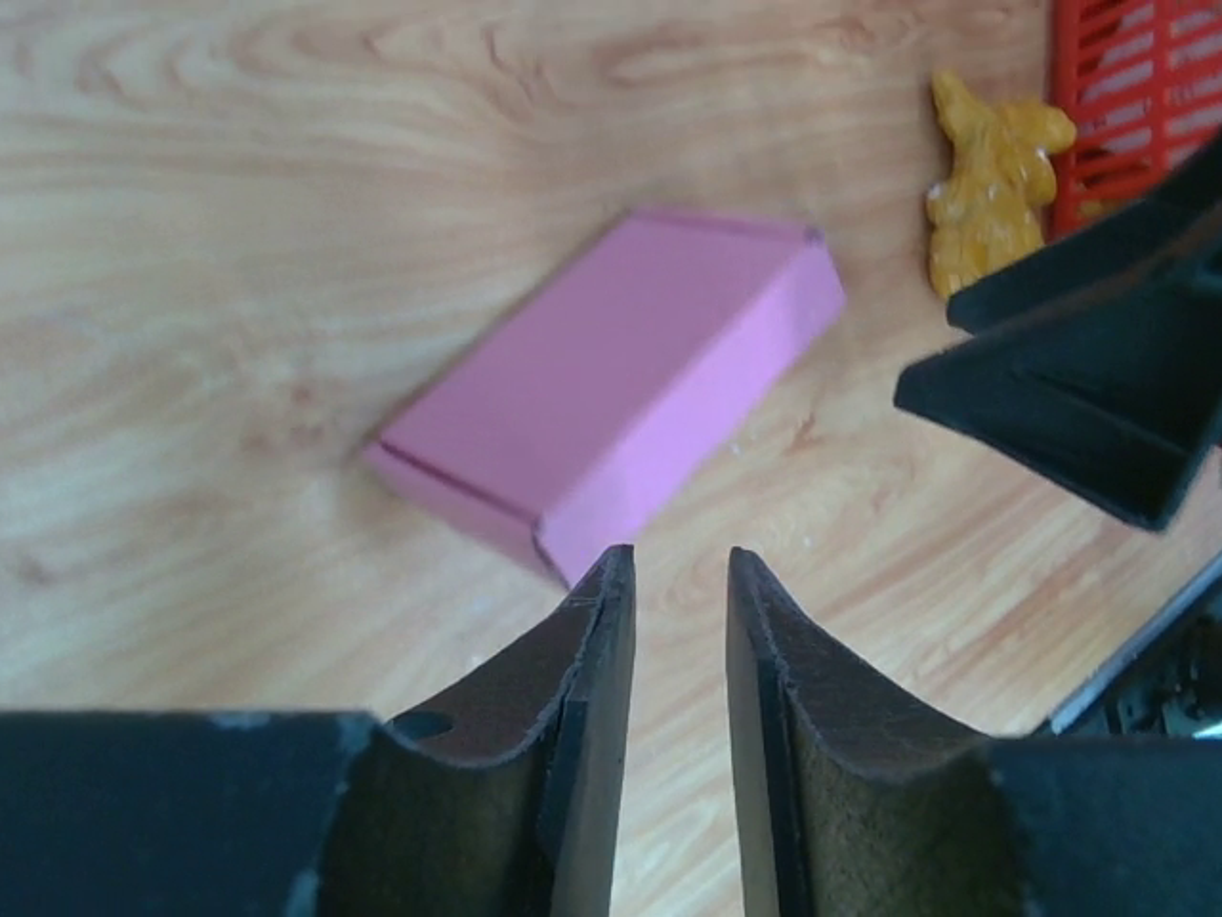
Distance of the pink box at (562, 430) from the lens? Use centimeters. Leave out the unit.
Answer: 21.6
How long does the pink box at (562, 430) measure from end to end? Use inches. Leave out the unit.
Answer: 5.2
